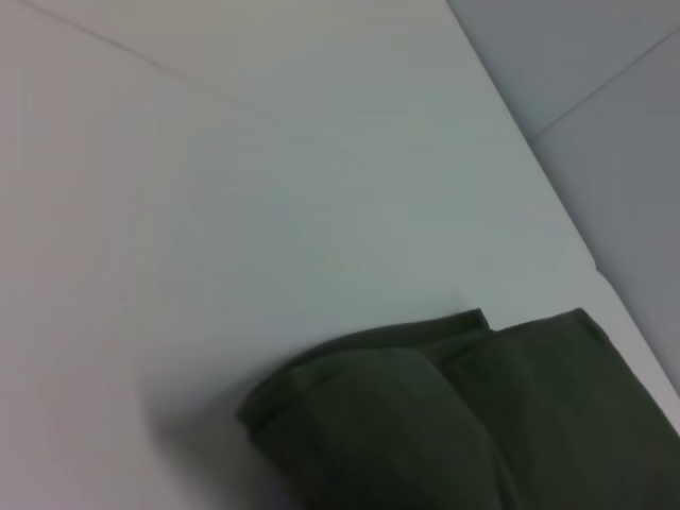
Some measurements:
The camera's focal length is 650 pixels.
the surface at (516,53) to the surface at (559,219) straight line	0.266 metres
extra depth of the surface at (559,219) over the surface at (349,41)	0.187 metres
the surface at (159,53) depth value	0.314 metres
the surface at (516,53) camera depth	0.858 metres
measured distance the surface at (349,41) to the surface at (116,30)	0.268 metres
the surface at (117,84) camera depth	0.276 metres
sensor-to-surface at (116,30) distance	0.299 metres
